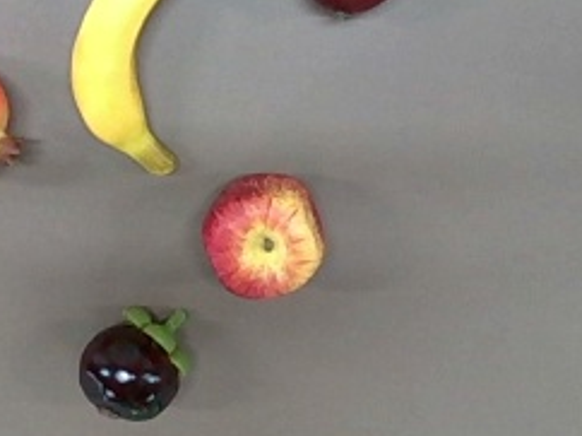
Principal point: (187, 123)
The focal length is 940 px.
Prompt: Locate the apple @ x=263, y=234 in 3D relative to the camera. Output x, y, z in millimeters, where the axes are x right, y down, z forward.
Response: [42, 62, 519]

